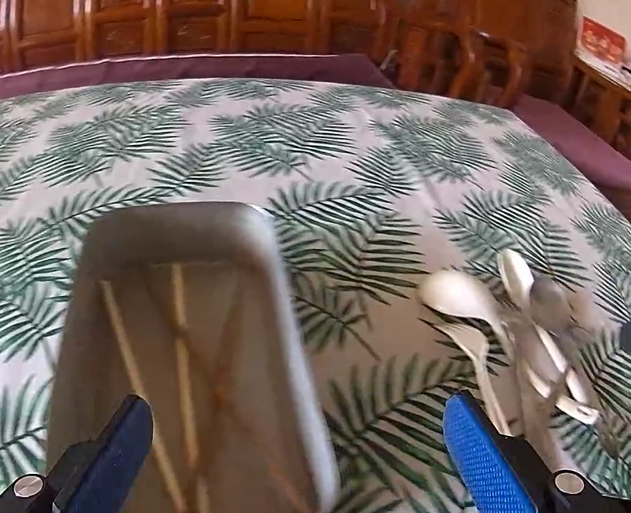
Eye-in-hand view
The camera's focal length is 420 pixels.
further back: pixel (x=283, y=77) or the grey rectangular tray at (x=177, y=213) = Pixel (x=283, y=77)
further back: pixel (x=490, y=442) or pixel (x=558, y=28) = Pixel (x=558, y=28)
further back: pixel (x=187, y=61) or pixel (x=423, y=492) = Pixel (x=187, y=61)
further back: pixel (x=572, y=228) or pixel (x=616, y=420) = Pixel (x=572, y=228)
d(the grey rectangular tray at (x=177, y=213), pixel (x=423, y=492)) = 22.9 centimeters
